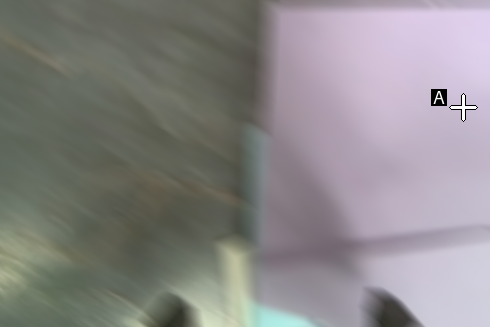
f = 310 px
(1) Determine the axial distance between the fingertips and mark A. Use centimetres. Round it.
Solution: 5cm
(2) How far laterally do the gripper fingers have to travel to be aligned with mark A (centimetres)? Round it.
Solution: right by 7cm
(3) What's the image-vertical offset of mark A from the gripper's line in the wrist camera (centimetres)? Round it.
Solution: up by 4cm
